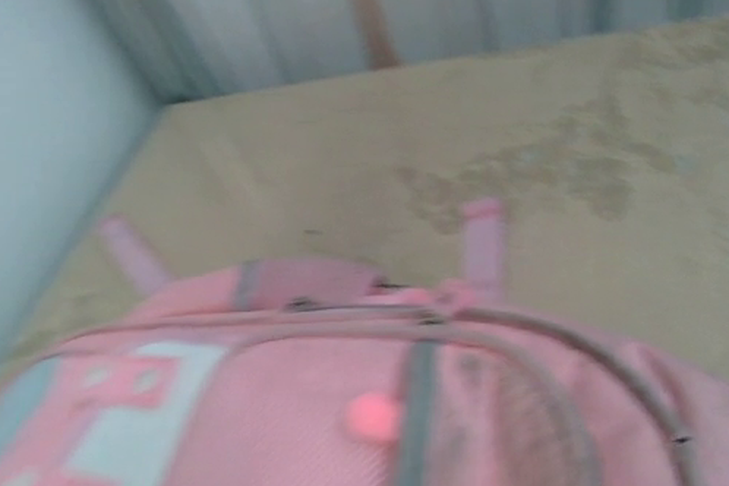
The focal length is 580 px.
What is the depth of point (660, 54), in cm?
44.5
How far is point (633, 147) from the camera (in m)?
0.396
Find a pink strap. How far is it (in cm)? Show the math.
Pixel: (486, 212)
Edges: (464, 251), (504, 251)
Size in pixels = 504 − 464 = 40 px
Physical size ≈ 2.6 cm
Depth = focal length × physical size / size in pixels = 580 × 2.6 / 40 = 37.7 cm
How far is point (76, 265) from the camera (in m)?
0.526
